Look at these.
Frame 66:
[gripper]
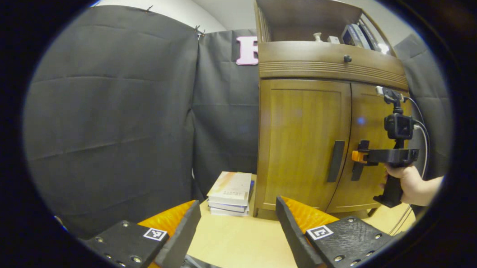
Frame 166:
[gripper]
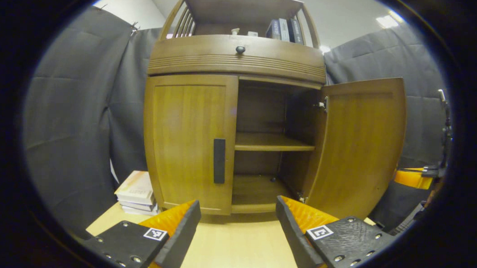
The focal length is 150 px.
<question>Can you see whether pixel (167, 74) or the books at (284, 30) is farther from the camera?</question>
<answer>The more distant is the books at (284, 30).</answer>
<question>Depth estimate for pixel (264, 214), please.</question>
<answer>587 millimetres, roughly.</answer>
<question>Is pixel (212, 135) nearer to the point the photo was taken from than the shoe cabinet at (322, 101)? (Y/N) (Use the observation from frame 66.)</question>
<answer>N.</answer>
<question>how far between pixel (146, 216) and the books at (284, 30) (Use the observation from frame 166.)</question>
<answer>Roughly 1159 millimetres in a straight line.</answer>
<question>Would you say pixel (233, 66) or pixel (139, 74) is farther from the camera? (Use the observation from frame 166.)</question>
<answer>The more distant is pixel (139, 74).</answer>
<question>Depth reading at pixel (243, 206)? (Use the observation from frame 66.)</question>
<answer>Close to 561 millimetres.</answer>
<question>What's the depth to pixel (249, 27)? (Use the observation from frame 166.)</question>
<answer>644 millimetres.</answer>
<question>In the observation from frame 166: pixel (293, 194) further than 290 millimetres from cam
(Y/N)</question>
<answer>Y.</answer>
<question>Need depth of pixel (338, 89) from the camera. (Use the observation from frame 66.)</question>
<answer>Somewhere near 343 millimetres.</answer>
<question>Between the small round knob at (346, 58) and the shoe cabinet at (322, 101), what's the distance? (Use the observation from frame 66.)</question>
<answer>Close to 193 millimetres.</answer>
